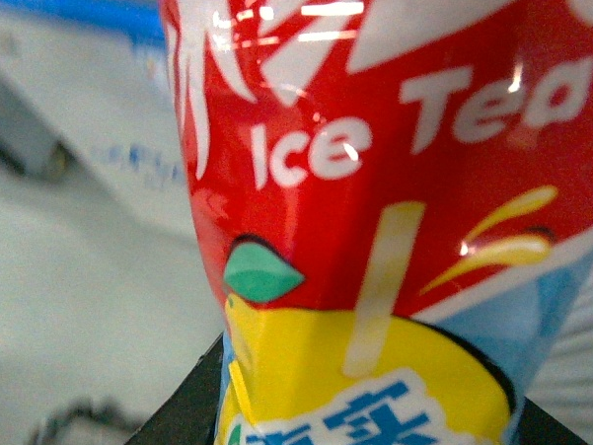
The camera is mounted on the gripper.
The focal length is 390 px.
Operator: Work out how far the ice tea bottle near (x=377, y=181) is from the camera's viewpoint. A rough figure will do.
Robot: 5 cm
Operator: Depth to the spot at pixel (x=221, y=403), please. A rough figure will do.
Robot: 7 cm
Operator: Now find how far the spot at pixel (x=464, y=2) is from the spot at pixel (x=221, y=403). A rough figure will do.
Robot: 7 cm
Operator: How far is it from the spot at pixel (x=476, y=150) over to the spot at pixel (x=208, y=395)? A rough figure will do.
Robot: 6 cm
